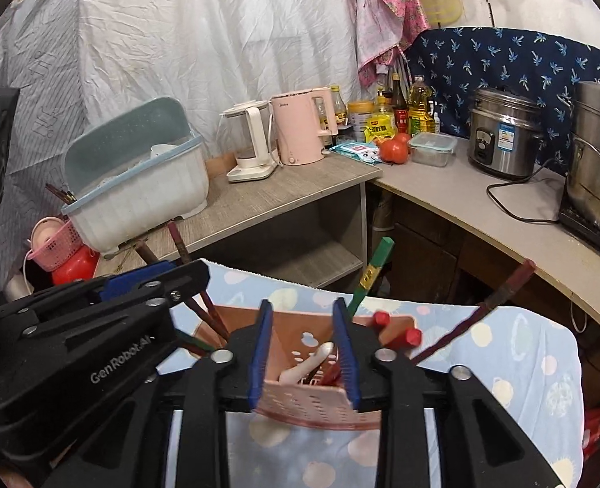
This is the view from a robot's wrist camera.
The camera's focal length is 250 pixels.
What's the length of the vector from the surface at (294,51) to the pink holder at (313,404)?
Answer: About 103 cm.
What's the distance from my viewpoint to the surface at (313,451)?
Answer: About 22 cm.
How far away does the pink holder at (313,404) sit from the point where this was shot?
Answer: About 19 cm.
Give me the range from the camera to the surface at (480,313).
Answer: About 13 cm.
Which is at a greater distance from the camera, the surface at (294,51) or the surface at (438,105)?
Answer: The surface at (438,105).
